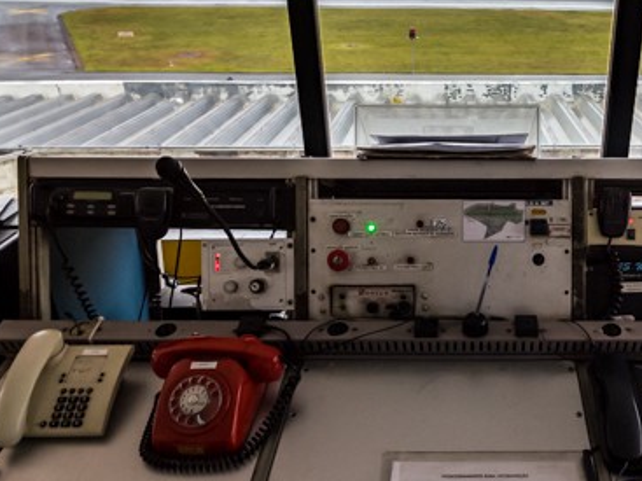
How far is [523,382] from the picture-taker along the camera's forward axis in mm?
1039

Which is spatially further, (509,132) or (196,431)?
(509,132)

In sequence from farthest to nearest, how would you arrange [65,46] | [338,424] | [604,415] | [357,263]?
[65,46], [357,263], [338,424], [604,415]

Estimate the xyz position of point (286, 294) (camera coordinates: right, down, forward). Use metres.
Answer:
(-0.06, 0.12, 1.27)

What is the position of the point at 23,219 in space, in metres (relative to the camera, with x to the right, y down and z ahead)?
(-0.61, -0.05, 1.41)

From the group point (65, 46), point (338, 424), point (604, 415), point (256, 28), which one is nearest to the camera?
point (604, 415)

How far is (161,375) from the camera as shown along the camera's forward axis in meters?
1.14

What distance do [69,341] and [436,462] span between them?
0.82 meters

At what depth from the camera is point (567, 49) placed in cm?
231

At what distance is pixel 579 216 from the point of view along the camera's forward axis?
1088 mm

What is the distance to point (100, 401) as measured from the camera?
115 centimetres

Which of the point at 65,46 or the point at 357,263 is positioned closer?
the point at 357,263

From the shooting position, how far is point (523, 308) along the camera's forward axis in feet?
3.70

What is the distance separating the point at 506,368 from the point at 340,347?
360 millimetres

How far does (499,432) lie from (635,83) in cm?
153

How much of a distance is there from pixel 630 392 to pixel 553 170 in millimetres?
497

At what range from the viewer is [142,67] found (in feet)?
9.88

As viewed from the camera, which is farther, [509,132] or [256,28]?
[256,28]

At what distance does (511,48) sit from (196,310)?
2109 mm

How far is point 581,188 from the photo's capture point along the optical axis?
3.56ft

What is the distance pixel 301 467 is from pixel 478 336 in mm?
423

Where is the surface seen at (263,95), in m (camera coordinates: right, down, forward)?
(-0.24, -0.73, 2.86)

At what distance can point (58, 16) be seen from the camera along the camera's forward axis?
291 cm
